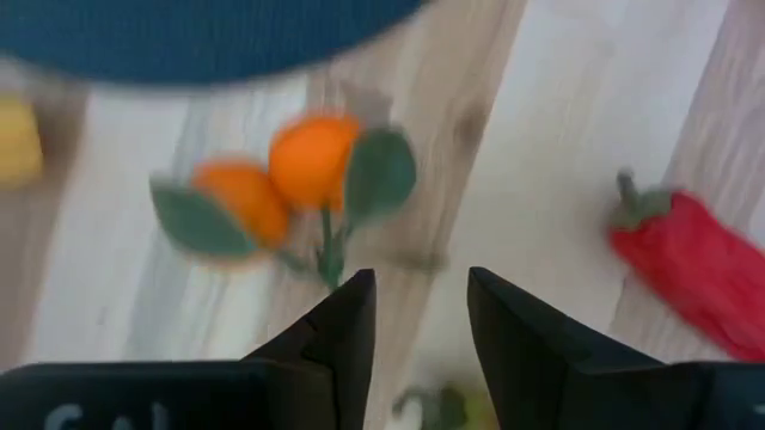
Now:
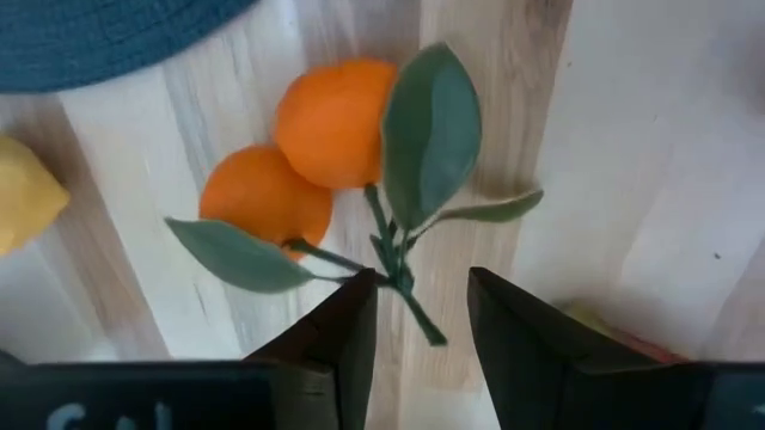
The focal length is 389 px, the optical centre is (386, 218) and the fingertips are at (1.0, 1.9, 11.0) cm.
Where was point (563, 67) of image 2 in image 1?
[474, 175]
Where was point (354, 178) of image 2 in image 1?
[317, 196]
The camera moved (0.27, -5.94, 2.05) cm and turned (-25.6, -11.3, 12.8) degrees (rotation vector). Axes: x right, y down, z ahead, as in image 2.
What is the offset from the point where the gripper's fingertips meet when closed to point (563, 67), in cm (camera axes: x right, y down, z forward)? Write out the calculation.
Same point in image 1: (474, 175)
Lens distortion: small
Without the rotation = (474, 175) rotated by (25.6, 11.3, -12.8) degrees = (548, -71)
Parallax in y = -71 - 67 = -138 px
Pixels from centre = -71 - 218 = -289 px
Depth = (focal length * move down - pixels from centre * move ahead) / parallax = (389 * (-5.94) - (-289) * 2.05) / (-138) = (-2310.66 - (-592.45)) / (-138) = -1718.21 / (-138) = 12.5 cm
Right of the camera = (x - centre x) * depth / focal length = (563 - 386) * 12.5 / 389 = 5.7 cm
Down from the camera = (y - centre y) * depth / focal length = (67 - 218) * 12.5 / 389 = -4.9 cm
From the fingertips = (right, down, depth) - fingertips = (5.7, -4.9, 12.5) - (1.0, 1.9, 11.0) = (4.7, -6.8, 1.5) cm
Is that point where the fingertips would close? no
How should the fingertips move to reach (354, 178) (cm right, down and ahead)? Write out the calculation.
Same point in image 1: (317, 196)
Lens distortion: small
Without the rotation = (317, 196) rotated by (25.6, 11.3, -12.8) degrees = (367, 17)
Parallax in y = 17 - 178 = -161 px
Pixels from centre = 17 - 218 = -201 px
Depth = (focal length * move down - pixels from centre * move ahead) / parallax = (389 * (-5.94) - (-201) * 2.05) / (-161) = (-2310.66 - (-412.05)) / (-161) = -1898.61 / (-161) = 11.8 cm
Right of the camera = (x - centre x) * depth / focal length = (354 - 386) * 11.8 / 389 = -1.0 cm
Down from the camera = (y - centre y) * depth / focal length = (178 - 218) * 11.8 / 389 = -1.2 cm
From the fingertips = (right, down, depth) - fingertips = (-1.0, -1.2, 11.8) - (1.0, 1.9, 11.0) = (-2.0, -3.1, 0.8) cm
Is that point where the fingertips would close? no
